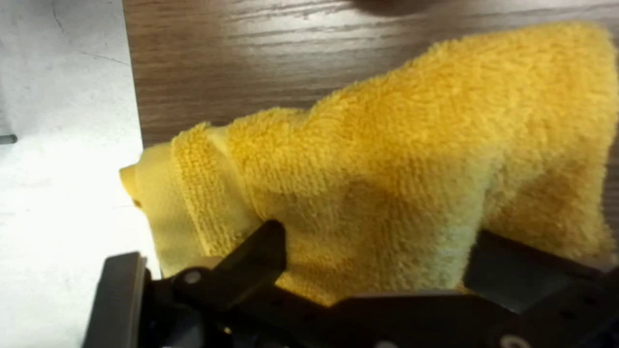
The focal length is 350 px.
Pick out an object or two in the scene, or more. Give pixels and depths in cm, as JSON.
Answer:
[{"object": "towel", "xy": [387, 144], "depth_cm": 11.2}]

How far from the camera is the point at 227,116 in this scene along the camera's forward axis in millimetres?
148

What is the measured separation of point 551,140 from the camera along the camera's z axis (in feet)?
0.342

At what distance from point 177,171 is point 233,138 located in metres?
0.023

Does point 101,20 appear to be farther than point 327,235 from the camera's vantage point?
Yes

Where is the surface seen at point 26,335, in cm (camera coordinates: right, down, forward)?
(-85.3, 48.6, 107.3)

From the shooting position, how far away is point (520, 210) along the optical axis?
11.7 centimetres

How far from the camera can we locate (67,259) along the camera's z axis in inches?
39.53

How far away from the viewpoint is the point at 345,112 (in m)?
0.118

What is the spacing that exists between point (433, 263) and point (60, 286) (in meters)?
1.218

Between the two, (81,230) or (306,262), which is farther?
(81,230)

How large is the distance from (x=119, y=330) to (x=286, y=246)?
0.063m

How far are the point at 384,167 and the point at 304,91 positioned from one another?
4.8 cm

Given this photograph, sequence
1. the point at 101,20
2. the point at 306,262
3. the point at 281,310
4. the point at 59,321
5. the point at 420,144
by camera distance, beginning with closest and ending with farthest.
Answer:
the point at 281,310, the point at 420,144, the point at 306,262, the point at 101,20, the point at 59,321

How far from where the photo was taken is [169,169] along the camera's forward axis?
12.7cm

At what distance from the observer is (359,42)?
0.438ft

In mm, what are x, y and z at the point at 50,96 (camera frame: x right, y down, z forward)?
(-675, -204, 925)

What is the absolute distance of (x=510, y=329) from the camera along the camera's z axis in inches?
2.85
